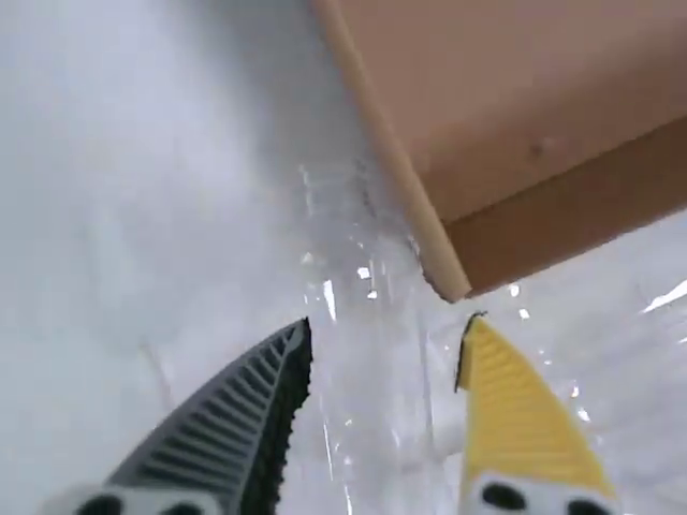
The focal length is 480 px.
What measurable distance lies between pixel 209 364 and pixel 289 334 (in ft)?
0.196

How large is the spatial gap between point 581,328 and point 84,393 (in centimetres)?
17.3

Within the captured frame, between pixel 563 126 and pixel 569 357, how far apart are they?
7.6 centimetres

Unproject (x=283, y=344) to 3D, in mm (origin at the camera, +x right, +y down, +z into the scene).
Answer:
(-15, 21, 117)

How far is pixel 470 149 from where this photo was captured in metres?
0.154

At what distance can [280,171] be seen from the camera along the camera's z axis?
0.500 ft

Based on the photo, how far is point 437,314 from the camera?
0.162 metres

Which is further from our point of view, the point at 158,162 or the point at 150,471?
the point at 158,162

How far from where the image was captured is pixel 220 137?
152 millimetres

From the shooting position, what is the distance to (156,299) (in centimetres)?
16.3

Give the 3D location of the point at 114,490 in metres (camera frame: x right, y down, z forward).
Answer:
(-0.036, 0.036, 0.075)

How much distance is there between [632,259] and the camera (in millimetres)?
156

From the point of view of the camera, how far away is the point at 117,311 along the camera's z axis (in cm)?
16.4

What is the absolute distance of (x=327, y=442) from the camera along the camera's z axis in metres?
0.175

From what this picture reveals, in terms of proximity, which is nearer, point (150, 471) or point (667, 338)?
point (150, 471)

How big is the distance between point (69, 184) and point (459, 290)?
0.424 ft

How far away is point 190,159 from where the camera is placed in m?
0.153

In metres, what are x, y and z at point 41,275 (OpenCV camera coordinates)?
(-0.101, 0.006, 0.163)

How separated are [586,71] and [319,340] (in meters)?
0.120

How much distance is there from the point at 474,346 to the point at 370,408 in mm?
68

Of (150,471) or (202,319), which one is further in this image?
(202,319)
